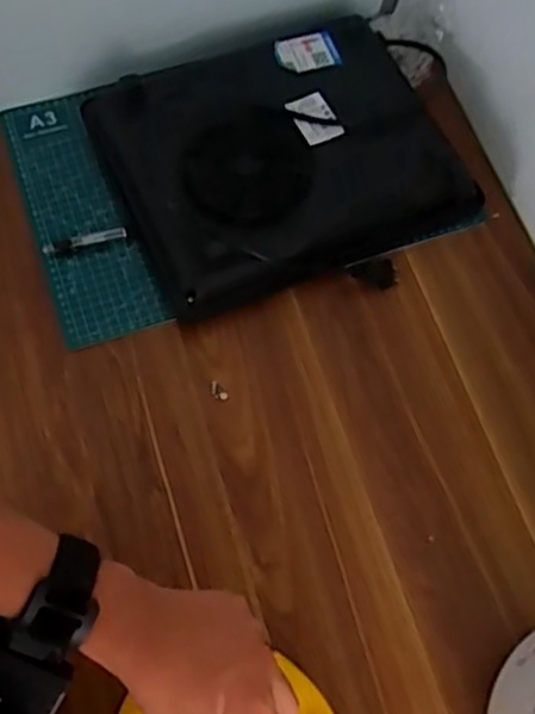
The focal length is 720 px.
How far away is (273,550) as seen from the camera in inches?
24.60

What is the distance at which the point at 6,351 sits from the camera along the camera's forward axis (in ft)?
2.24

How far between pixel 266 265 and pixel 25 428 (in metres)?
0.27

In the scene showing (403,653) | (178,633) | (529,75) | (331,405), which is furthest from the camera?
(529,75)

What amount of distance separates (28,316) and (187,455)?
211mm

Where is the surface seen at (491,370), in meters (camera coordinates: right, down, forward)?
(0.214, 0.013, 0.700)

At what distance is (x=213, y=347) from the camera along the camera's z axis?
68.9cm

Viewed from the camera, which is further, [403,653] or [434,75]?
[434,75]

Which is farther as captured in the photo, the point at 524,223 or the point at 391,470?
the point at 524,223

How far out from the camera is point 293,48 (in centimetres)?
76.0

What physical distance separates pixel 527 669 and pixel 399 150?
1.543 ft

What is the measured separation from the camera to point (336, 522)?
0.64m

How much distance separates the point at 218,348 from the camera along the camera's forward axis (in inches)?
27.09

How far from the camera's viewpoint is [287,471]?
653 millimetres

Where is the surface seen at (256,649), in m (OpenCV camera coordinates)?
(-0.007, 0.173, 0.427)

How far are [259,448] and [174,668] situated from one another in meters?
0.28

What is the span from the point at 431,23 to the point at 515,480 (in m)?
0.52

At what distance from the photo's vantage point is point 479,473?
0.66 m

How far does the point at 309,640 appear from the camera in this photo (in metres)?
0.60

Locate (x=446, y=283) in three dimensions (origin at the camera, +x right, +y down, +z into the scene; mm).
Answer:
(178, -73, 727)

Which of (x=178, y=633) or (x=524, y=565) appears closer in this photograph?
(x=178, y=633)

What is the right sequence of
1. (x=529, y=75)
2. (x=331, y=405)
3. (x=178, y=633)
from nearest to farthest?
(x=178, y=633)
(x=331, y=405)
(x=529, y=75)

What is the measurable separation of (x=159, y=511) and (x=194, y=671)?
243 mm
